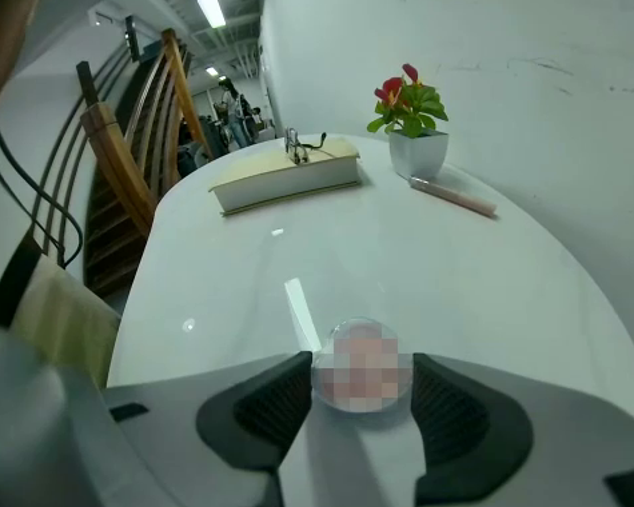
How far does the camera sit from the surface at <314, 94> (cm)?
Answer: 90.3 centimeters.
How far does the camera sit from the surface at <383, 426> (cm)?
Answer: 8.7 centimeters.
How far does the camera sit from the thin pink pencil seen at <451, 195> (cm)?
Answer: 21.1 centimeters.
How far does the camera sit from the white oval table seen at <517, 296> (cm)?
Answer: 10.9 centimeters.
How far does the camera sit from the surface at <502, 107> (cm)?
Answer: 15.7 centimeters.
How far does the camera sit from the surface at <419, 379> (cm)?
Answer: 7.8 centimeters.
